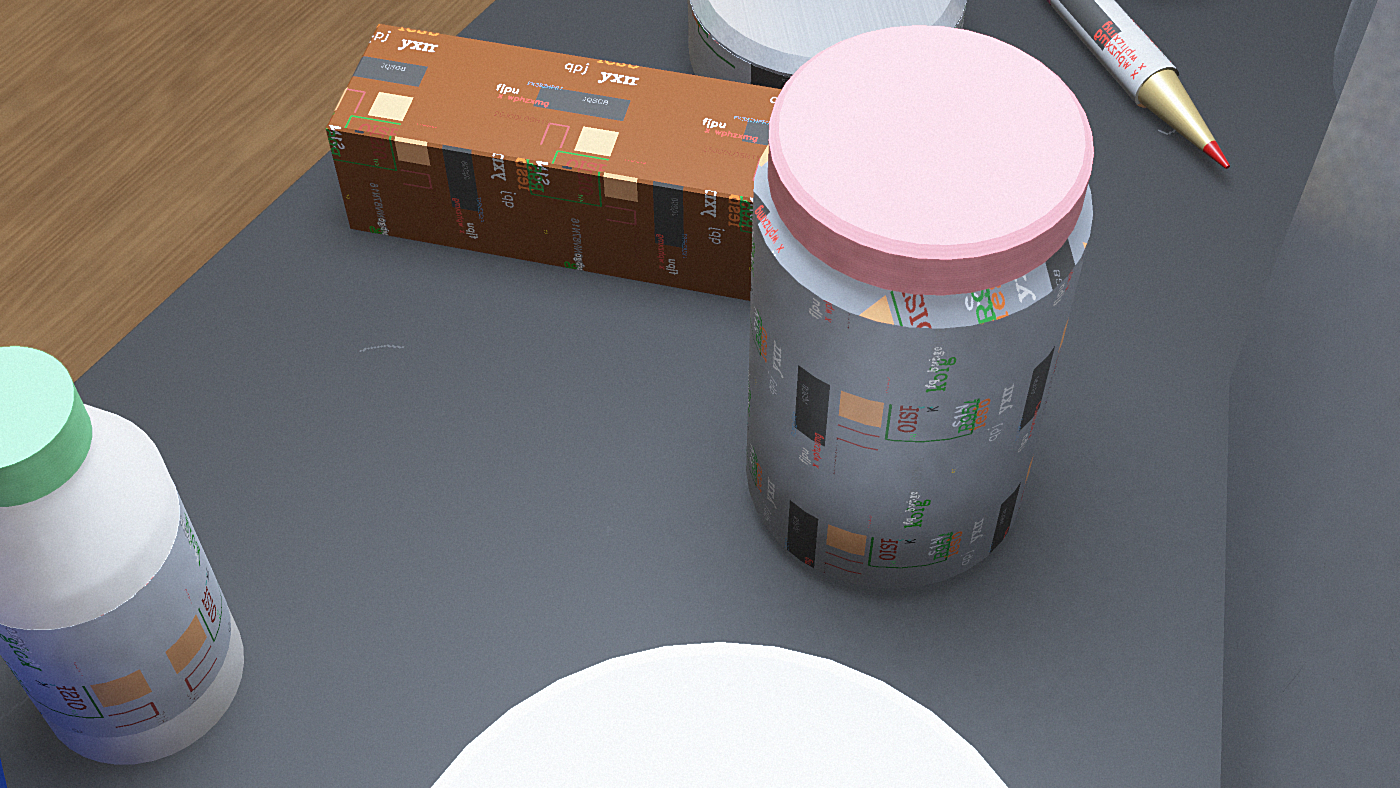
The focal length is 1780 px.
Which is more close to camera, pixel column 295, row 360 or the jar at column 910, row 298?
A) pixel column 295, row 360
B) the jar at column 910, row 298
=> B) the jar at column 910, row 298
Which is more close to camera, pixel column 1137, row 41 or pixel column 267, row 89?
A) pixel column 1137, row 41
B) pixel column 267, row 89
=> A) pixel column 1137, row 41
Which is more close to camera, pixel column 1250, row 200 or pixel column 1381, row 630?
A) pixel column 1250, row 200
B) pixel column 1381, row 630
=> B) pixel column 1381, row 630
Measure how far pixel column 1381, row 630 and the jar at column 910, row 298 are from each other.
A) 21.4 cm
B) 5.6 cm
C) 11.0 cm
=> C) 11.0 cm
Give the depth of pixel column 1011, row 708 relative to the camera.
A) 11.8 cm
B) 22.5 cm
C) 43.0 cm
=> C) 43.0 cm
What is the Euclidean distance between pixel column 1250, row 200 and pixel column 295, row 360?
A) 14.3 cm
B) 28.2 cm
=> B) 28.2 cm
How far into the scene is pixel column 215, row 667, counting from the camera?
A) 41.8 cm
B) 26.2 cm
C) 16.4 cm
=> A) 41.8 cm
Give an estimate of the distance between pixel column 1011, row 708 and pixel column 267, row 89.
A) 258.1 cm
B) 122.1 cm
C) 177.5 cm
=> B) 122.1 cm
